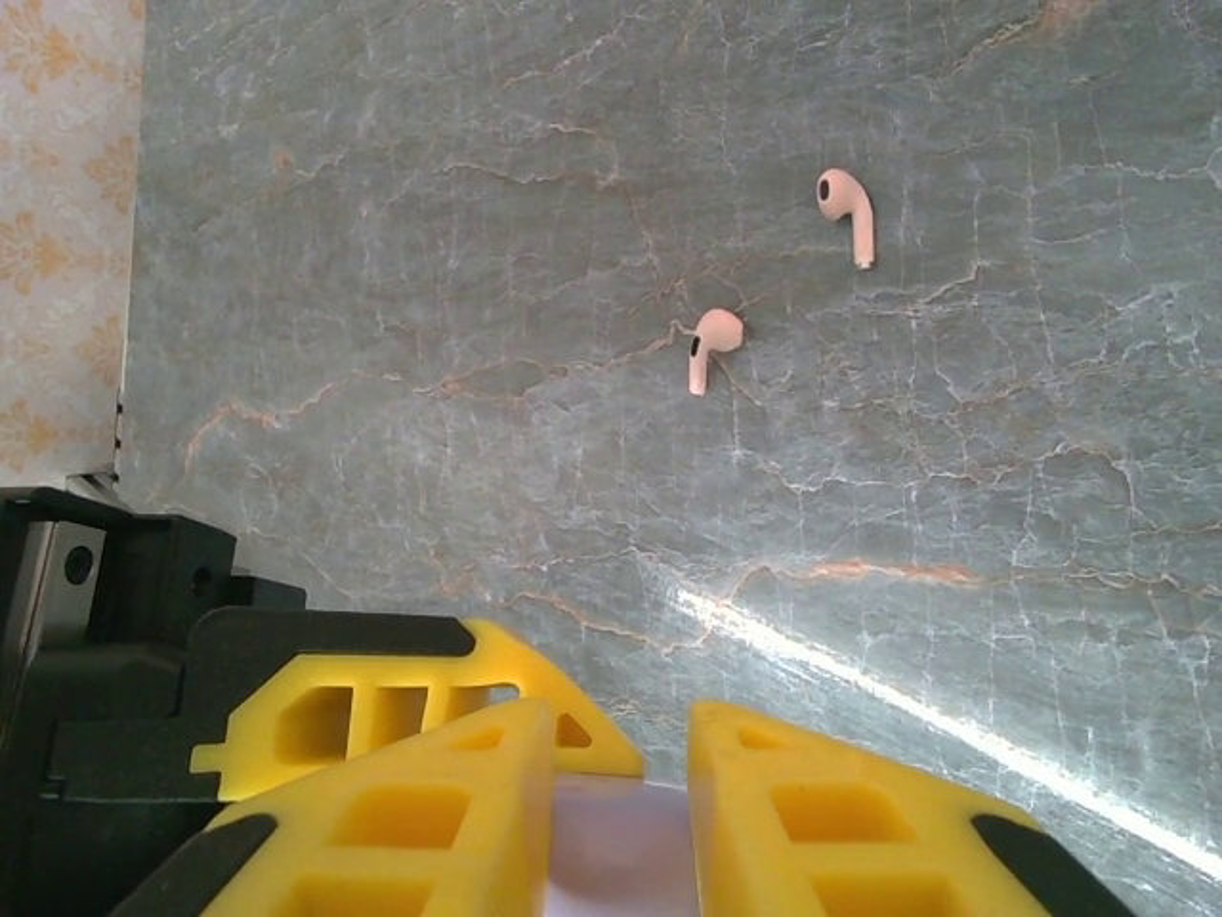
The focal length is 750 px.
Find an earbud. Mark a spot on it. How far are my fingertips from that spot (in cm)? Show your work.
Where the fingertips would meet: pixel (621, 733), depth: about 9.3 cm
Earbud: pixel (842, 195), depth: about 23.5 cm
Forward = object depth - fingertip depth = 23.5 - 9.3 = 14.2 cm
Right of the fingertips: about 7.0 cm
Down from the fingertips: about -11.6 cm
Total distance = sqrt(forward^2 + right^2 + down^2) = sqrt(14.2^2 + 7.0^2 + (-11.6)^2) = 19.6 cm
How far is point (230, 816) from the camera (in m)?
0.063
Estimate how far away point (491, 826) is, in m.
0.062
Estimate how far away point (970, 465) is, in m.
0.231
